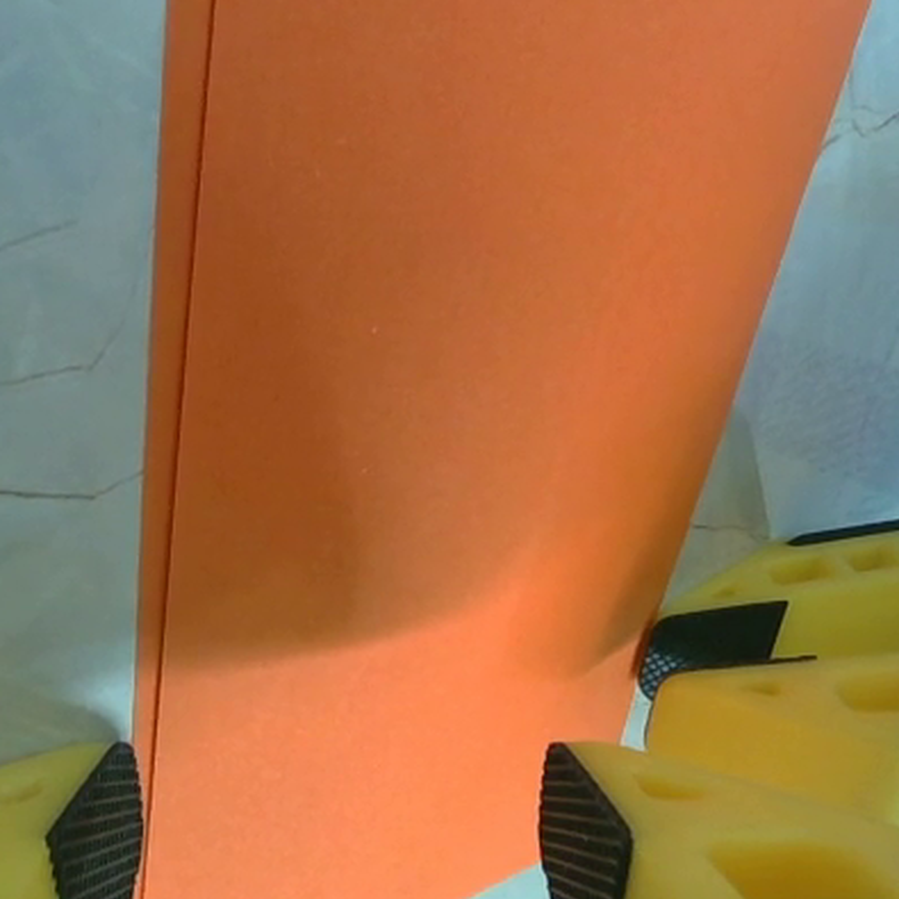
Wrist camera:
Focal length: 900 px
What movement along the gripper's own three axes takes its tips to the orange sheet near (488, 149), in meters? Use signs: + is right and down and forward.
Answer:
(+0.015, -0.060, +0.026)
